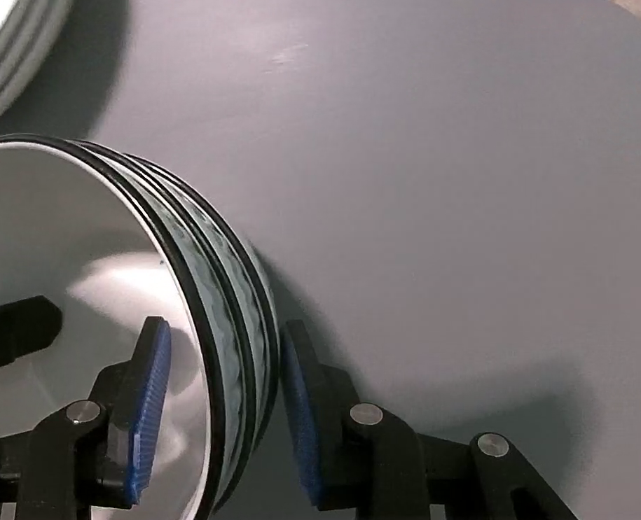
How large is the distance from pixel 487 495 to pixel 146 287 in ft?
0.41

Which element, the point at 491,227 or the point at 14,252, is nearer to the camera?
the point at 14,252

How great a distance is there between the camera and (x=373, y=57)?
0.15m

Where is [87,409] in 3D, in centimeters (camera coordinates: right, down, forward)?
(-4.5, 3.2, 7.5)

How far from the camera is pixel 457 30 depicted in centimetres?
14.5

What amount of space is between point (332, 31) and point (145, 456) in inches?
5.93

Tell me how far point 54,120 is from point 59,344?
0.10 meters

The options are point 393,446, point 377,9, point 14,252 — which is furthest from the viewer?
point 377,9

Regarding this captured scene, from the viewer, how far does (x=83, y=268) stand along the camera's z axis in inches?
5.55

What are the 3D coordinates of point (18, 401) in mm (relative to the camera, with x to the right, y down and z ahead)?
(-113, 59, 132)

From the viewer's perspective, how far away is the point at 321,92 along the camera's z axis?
15.0 centimetres

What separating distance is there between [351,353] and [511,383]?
6.6 centimetres

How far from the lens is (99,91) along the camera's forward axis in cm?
15.5

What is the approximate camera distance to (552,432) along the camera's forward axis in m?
0.15

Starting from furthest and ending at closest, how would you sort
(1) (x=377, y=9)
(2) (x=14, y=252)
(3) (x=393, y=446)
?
1. (1) (x=377, y=9)
2. (2) (x=14, y=252)
3. (3) (x=393, y=446)

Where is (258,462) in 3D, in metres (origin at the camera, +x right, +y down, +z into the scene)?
(-0.021, 0.082, 0.161)

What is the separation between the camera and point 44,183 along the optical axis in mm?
109

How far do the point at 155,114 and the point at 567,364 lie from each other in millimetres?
193

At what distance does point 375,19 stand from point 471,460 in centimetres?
14.7

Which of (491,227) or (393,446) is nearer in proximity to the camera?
(393,446)

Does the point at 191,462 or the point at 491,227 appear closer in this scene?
the point at 191,462

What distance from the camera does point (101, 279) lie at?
0.14m

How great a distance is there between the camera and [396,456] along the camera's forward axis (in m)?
0.07
